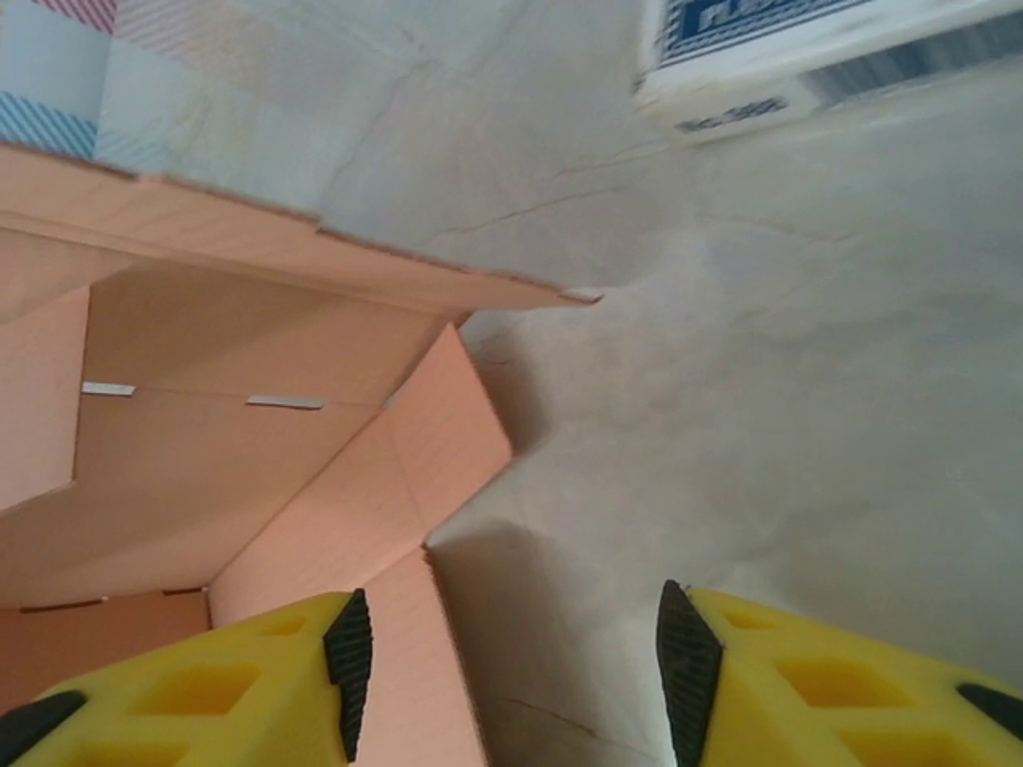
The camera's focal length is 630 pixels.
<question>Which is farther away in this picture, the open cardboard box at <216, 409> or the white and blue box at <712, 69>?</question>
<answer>open cardboard box</answer>
